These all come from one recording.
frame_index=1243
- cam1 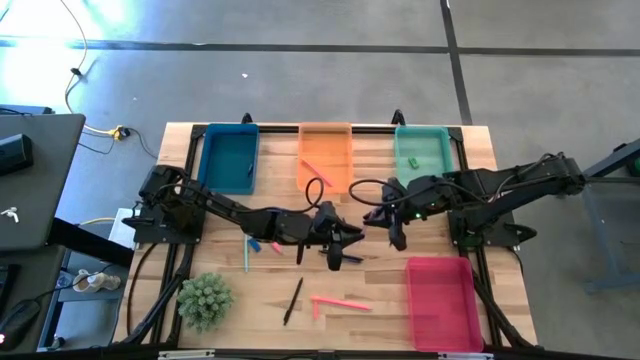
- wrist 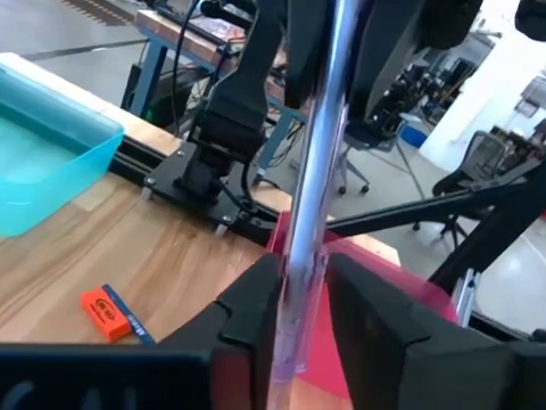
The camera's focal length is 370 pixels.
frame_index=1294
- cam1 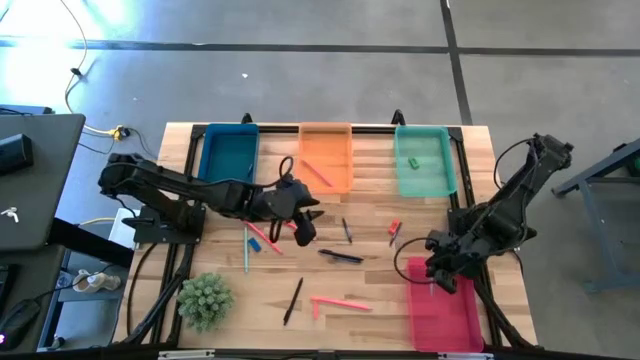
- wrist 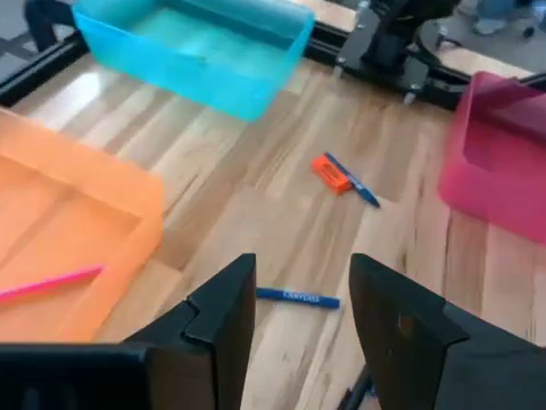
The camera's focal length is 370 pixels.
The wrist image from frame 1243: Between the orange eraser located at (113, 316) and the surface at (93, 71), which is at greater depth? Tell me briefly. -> The surface at (93, 71) is more distant.
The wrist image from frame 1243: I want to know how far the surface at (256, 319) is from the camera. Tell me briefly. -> It's about 6.7 centimetres away.
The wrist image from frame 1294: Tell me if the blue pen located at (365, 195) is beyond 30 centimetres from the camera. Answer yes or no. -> Yes
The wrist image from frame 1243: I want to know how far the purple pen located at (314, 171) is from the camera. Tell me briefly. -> Roughly 9.5 centimetres.
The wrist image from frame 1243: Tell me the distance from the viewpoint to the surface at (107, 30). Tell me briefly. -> I'd estimate 384.5 centimetres.
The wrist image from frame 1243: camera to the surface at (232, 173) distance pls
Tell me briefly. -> It's 55.8 centimetres away.
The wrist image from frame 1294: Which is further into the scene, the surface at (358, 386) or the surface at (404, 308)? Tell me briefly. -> The surface at (358, 386), I'd say.
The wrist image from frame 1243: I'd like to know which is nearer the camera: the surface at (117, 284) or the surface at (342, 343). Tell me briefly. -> The surface at (342, 343), I think.
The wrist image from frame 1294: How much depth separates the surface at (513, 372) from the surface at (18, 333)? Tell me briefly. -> Around 24.3 centimetres deeper.
